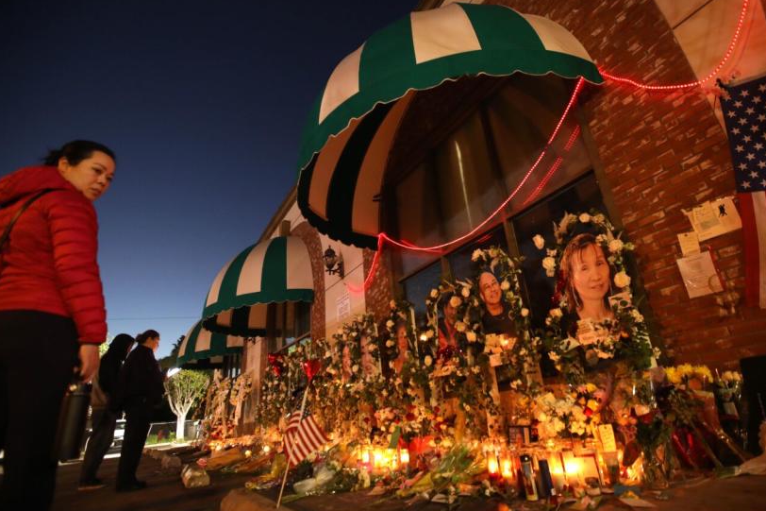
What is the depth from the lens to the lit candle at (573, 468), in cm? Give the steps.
Edges: (568, 451), (575, 485)
True span across the line of sight: about 25.0 cm
Span in pixels = sqrt((575 - 568)^2 + (485 - 451)^2) = 35 px
Focal length: about 400 px
Distance = focal length * true span / span in pixels = 400 * 25.0 / 35 = 285.7 cm
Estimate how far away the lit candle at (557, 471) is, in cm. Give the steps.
Edges: (552, 453), (561, 489)
True span across the line of sight: about 27.5 cm
Span in pixels = sqrt((561 - 552)^2 + (489 - 453)^2) = 37 px
Distance = focal length * true span / span in pixels = 400 * 27.5 / 37 = 297.3 cm
